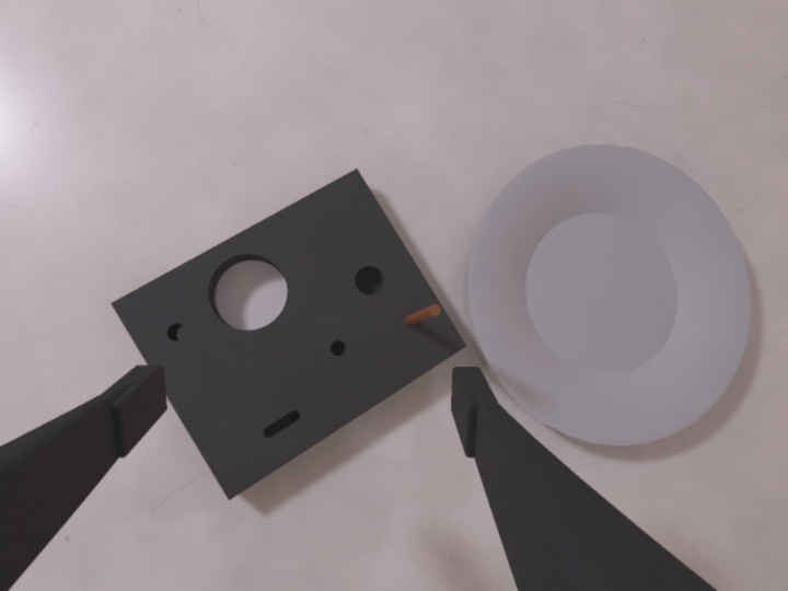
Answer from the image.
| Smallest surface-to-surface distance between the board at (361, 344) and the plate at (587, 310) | 0.6 cm |
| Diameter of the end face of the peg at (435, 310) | 0.4 cm |
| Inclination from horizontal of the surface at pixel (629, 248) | 0° |
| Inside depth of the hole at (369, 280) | 1.0 cm |
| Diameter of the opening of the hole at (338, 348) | 0.7 cm |
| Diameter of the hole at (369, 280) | 1.3 cm |
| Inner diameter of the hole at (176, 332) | 0.8 cm |
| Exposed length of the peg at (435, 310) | 5.4 cm |
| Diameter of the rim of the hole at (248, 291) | 3.4 cm |
